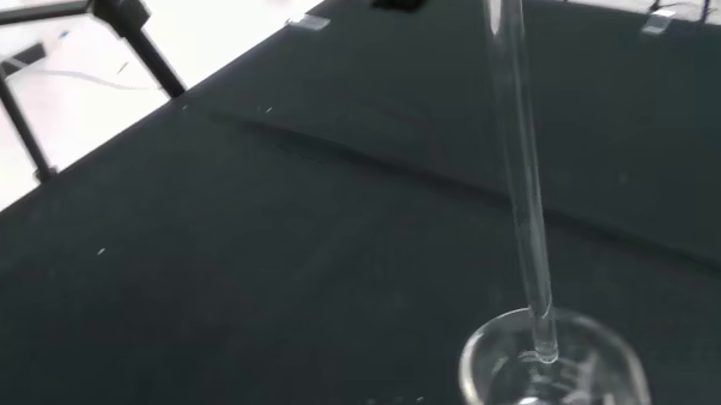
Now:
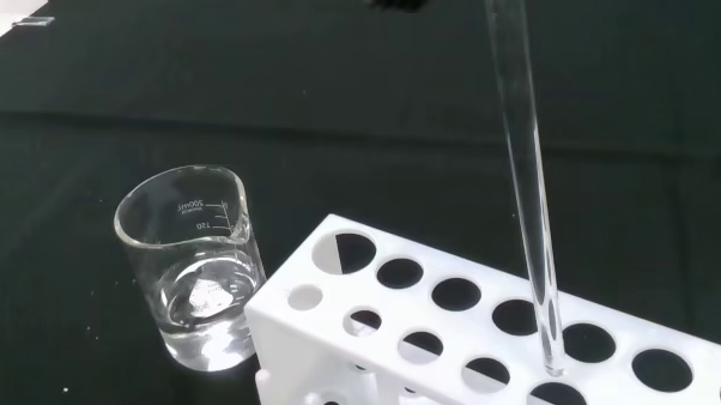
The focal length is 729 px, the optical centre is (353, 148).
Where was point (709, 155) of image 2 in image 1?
out of view
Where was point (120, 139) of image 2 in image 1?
[400, 190]
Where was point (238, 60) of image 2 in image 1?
[536, 114]
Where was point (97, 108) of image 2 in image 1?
[374, 143]
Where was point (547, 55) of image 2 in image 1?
out of view
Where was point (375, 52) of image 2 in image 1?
[717, 136]
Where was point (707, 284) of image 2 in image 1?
out of view
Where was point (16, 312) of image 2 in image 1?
[284, 397]
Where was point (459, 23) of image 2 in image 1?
out of view
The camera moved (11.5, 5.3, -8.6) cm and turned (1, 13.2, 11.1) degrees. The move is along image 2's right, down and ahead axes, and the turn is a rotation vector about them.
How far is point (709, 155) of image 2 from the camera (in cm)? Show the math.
Same point in image 1: out of view, so can't triangulate
Estimated depth ~ 52.0 cm
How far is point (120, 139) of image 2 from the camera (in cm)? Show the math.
Same point in image 1: (400, 190)
Lens distortion: small
With the camera's turn undone = (400, 190) rotated by (-1, -13.2, -11.1) degrees = (241, 210)
Shift in x = 241 - 120 = 121 px
Pixels from centre = 241 - 353 = -112 px
Depth = (focal length * move right - pixels from centre * move ahead) / shift = (729 * 11.5 - (-112) * (-8.6)) / 121 = (8383.5 - 963.2) / 121 = 7420.3 / 121 = 61.3 cm
